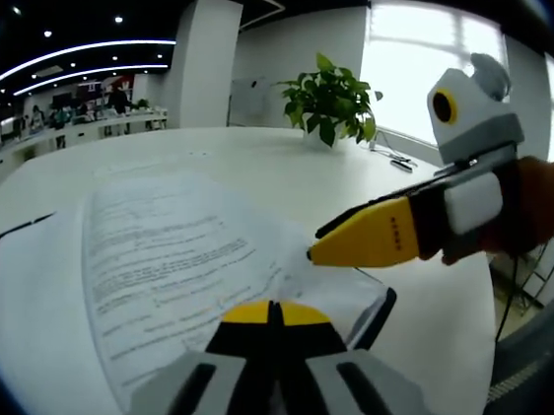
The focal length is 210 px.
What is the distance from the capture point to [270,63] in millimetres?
2726

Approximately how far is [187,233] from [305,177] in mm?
264

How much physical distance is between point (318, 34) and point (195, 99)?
192.9 centimetres

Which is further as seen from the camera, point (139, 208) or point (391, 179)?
point (391, 179)

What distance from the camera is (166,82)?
5.103 m

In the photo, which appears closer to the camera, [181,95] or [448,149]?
[448,149]

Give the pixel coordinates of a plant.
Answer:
(330, 100)

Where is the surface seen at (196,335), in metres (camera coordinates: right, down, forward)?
(-0.043, 0.069, 0.090)

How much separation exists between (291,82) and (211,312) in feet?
2.719

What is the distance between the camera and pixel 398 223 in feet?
0.281

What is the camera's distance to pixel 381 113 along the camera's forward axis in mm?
1921

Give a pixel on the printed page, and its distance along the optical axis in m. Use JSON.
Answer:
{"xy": [164, 255], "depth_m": 0.141}

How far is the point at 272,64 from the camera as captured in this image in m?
2.704

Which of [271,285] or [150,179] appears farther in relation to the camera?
[150,179]

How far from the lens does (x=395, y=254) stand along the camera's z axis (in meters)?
0.086

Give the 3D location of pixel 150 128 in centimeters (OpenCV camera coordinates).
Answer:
(-281.9, -175.9, 376.0)

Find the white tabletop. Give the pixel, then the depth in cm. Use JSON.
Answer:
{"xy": [282, 168], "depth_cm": 42.5}

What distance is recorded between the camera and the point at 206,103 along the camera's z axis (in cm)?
244.2

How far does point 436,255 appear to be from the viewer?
20.1cm

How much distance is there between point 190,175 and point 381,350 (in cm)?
33.1
